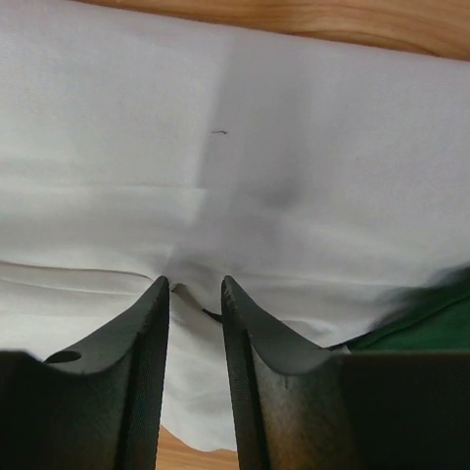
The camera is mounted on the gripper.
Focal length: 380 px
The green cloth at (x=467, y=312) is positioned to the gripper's right.
